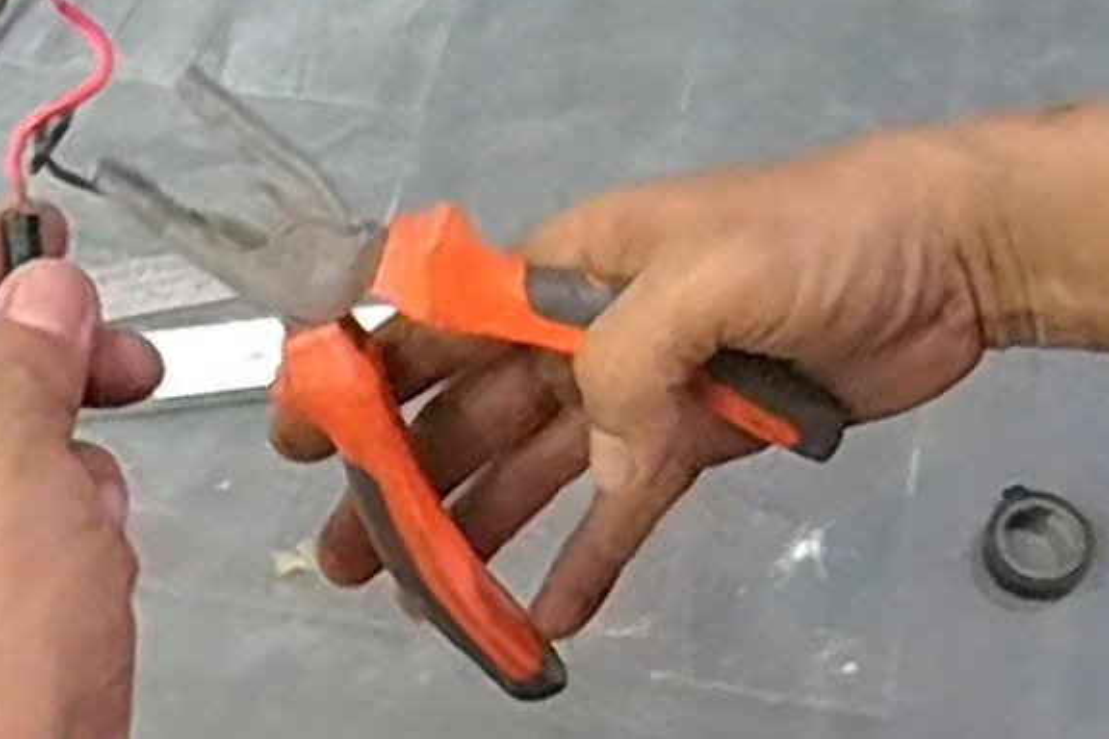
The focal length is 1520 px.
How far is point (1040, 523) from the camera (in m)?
0.703
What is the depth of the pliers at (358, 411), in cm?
34.4
